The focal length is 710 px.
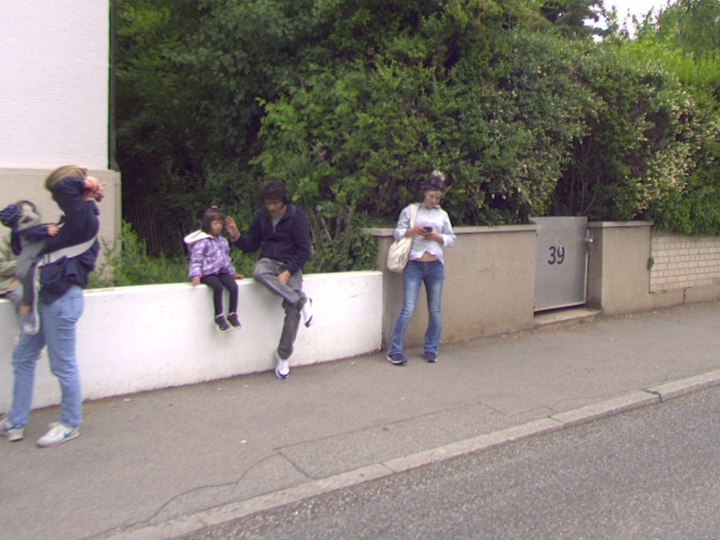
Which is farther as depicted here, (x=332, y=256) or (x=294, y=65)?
(x=294, y=65)

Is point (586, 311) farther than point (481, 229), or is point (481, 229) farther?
point (586, 311)

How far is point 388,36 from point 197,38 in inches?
89.4

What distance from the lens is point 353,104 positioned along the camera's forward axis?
23.1 ft

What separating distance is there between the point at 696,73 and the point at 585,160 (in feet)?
6.52

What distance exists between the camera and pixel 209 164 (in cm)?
857

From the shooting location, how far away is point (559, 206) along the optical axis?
869 cm

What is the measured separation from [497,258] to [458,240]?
575 millimetres

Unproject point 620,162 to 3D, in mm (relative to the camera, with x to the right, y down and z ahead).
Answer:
(2956, -1167, 7825)

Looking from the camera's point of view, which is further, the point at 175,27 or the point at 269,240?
the point at 175,27

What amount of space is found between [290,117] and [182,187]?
14.3ft

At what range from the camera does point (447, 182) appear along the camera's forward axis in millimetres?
5956

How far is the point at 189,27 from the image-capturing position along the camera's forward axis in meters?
8.21

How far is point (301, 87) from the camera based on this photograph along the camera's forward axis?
21.6 feet

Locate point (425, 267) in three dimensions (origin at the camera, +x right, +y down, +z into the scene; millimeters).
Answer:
(562, -22, 6100)

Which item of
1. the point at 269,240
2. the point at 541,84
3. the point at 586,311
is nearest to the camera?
the point at 269,240

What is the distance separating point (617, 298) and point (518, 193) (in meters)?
2.22

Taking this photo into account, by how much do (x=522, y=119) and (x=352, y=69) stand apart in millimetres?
1715

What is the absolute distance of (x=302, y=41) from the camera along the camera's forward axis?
7080 mm

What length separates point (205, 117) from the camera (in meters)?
8.13

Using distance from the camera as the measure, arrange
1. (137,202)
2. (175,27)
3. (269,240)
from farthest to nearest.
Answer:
(137,202), (175,27), (269,240)

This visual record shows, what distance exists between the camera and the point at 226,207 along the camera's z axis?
541cm

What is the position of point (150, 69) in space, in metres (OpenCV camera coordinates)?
(-3.23, -2.98, 10.97)
